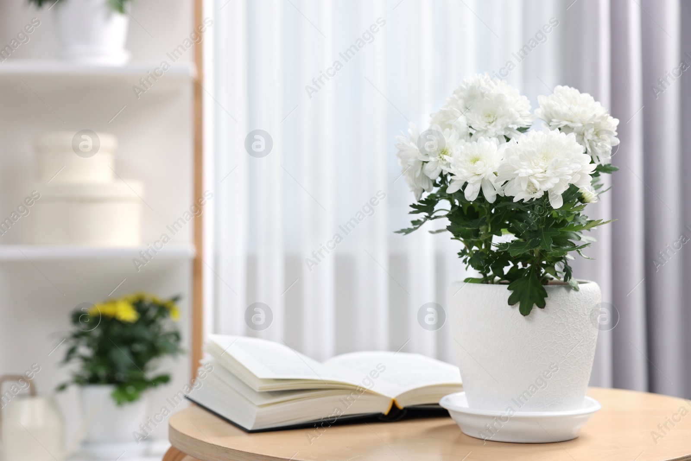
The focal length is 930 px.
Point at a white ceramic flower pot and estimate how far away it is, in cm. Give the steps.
Location: (524, 346)
Endpoints: (454, 341), (594, 353)
Span in pixels = sqrt((594 - 454)**2 + (353 - 341)**2) = 141 px
Actual span ~ 12.6 cm
Distance = focal length * actual span / span in pixels = 930 * 12.6 / 141 = 83.1 cm
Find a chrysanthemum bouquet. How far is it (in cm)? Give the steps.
Location: (512, 180)
Endpoints: (475, 77), (543, 307)
Span in pixels = sqrt((543 - 475)**2 + (307 - 77)**2) = 240 px
Actual span ~ 22.0 cm
Distance = focal length * actual span / span in pixels = 930 * 22.0 / 240 = 85.2 cm
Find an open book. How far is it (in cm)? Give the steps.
Location: (314, 384)
Endpoints: (198, 386), (461, 386)
Span in pixels = 461 - 198 = 263 px
Actual span ~ 26.5 cm
Distance = focal length * actual span / span in pixels = 930 * 26.5 / 263 = 93.7 cm
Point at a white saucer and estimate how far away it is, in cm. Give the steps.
Location: (518, 421)
Endpoints: (439, 404), (583, 424)
Span in pixels = sqrt((583 - 439)**2 + (424 - 404)**2) = 145 px
Actual span ~ 13.1 cm
Distance = focal length * actual span / span in pixels = 930 * 13.1 / 145 = 84.0 cm
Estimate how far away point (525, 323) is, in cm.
83.4
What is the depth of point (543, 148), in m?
0.80
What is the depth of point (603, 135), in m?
0.86
